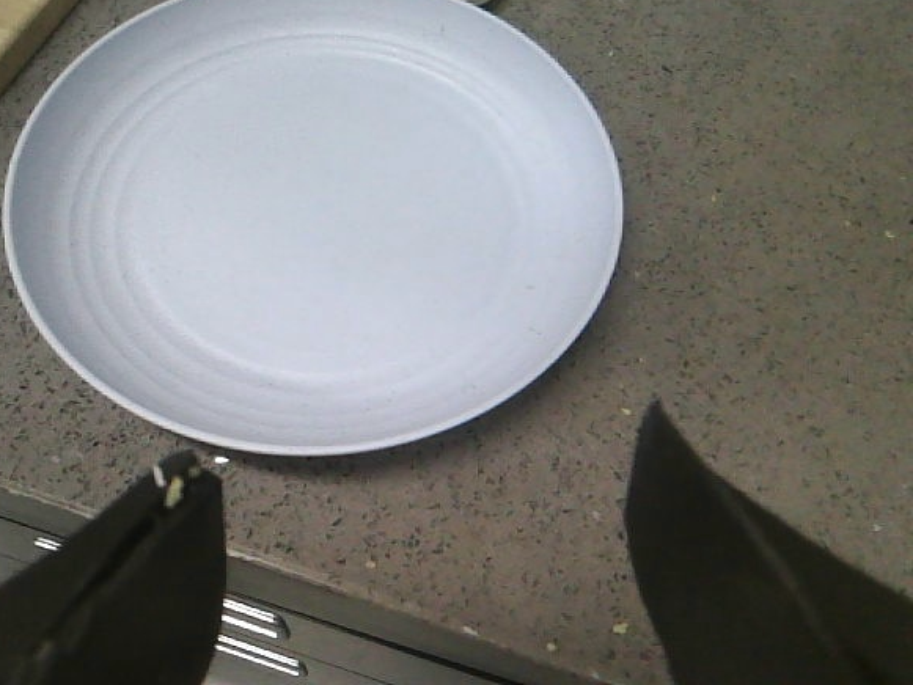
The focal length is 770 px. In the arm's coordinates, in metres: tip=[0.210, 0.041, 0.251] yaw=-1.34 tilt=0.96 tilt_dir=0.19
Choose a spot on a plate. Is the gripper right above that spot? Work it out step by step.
Plate: pixel (313, 212)
Going straight down, the gripper lands at: (401, 663)
Error right in the image ≈ -0.036 m
Error up in the image ≈ 0.168 m
Image right, in the arm's axes = (cos(yaw), sin(yaw)) = (cos(-1.34), sin(-1.34)) = (0.229, -0.973)
Image up, in the arm's axes = (-sin(yaw), cos(yaw)) = (0.973, 0.229)
Move = error right × image right + error up × image up = -0.036 × (0.229, -0.973) + 0.168 × (0.973, 0.229) = (0.155, 0.074) m
Goal = tip + move = (0.210, 0.041) + (0.155, 0.074) = (0.365, 0.115) m
Distance to move = √(0.155² + 0.074²) = 0.172 m
Lined up (within 0.02 m)? 0.172 ≥ 0.02, so no
